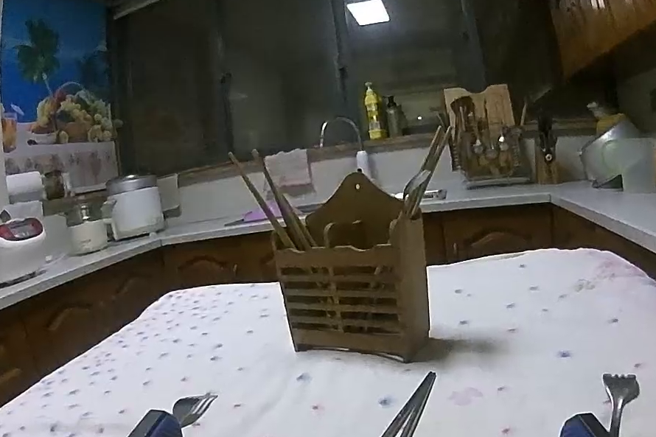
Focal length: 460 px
**Question:** What's the minimum gripper opening that fits around the wooden slatted utensil holder?
**Answer:** About 157 mm

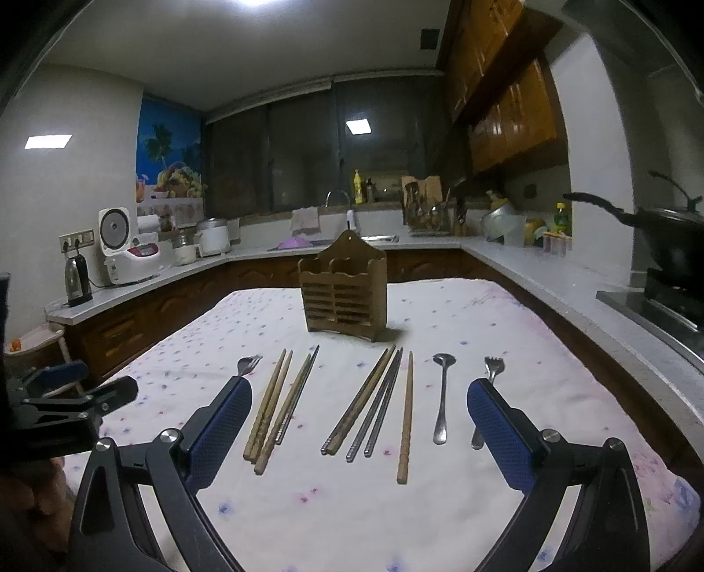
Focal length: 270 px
**Question:** What's the minimum gripper opening that fits around the wooden utensil holder?
**Answer:** About 157 mm

